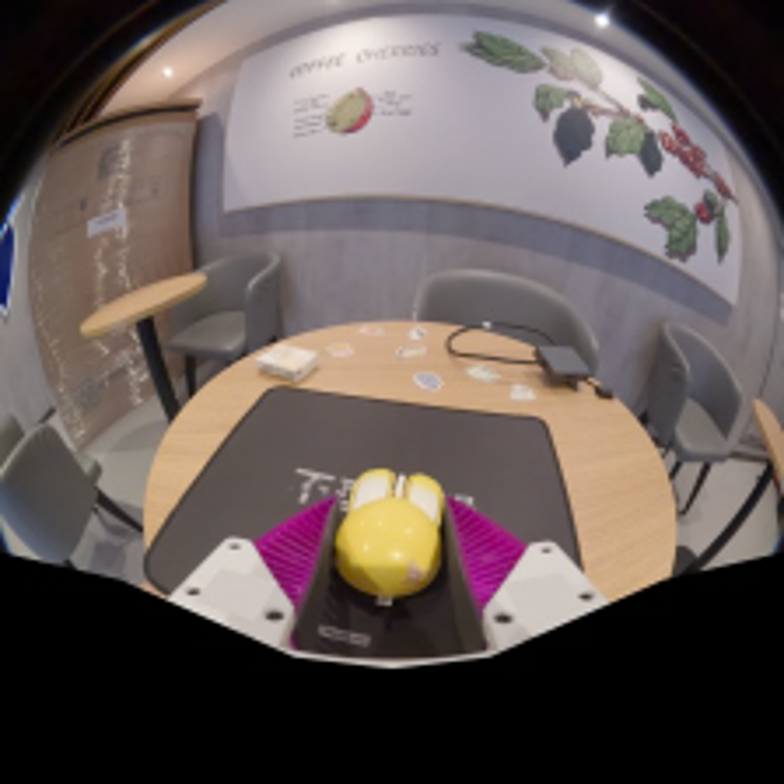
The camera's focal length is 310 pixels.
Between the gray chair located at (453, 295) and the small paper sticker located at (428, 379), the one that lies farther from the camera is the gray chair.
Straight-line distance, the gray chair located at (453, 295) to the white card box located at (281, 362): 84.5 cm.
